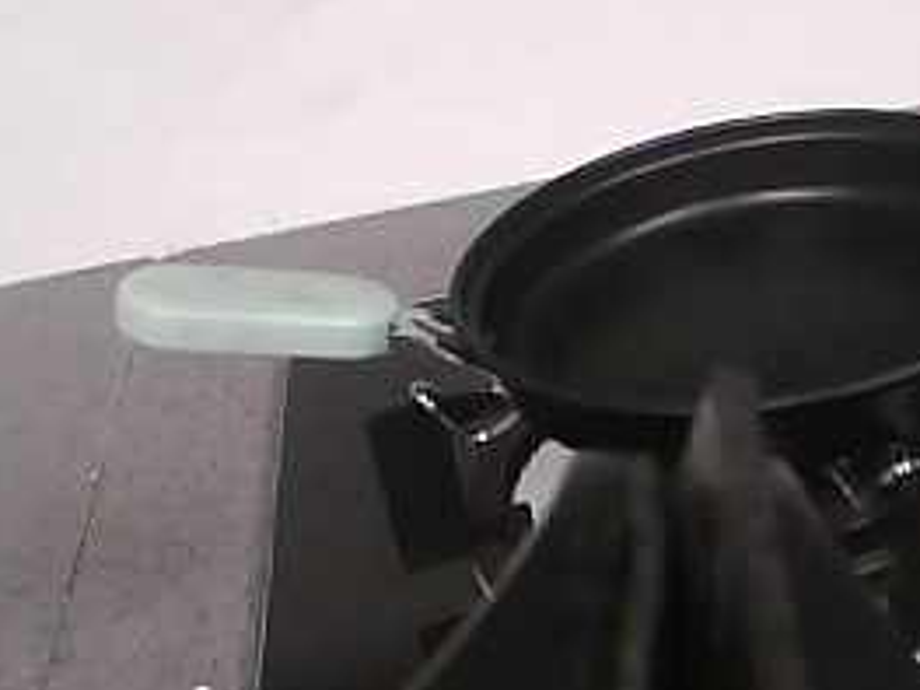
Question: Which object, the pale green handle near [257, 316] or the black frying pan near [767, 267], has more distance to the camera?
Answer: the black frying pan

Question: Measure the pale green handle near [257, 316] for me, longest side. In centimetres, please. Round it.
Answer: about 7 centimeters

